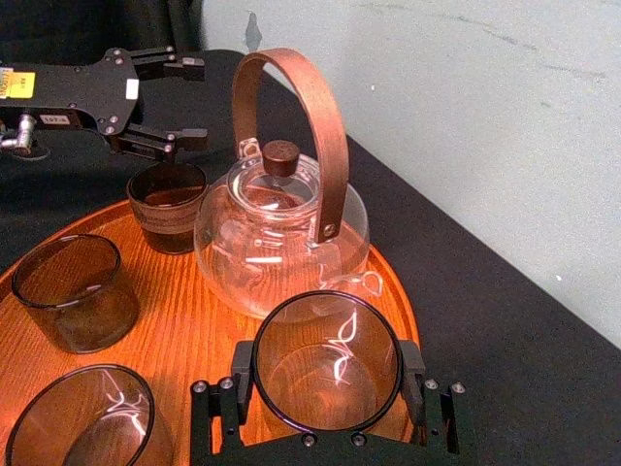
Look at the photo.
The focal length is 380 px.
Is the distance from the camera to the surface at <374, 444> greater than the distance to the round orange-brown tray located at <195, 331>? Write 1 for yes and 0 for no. 0
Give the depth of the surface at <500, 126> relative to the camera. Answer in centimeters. Around 34.6 cm.
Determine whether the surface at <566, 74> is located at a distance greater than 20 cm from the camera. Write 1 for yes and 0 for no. 1
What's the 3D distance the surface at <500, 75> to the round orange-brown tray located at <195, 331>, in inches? Looks like 13.2 in.
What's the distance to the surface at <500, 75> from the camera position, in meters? The surface at <500, 75> sits about 0.330 m away.
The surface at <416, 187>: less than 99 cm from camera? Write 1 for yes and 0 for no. 1
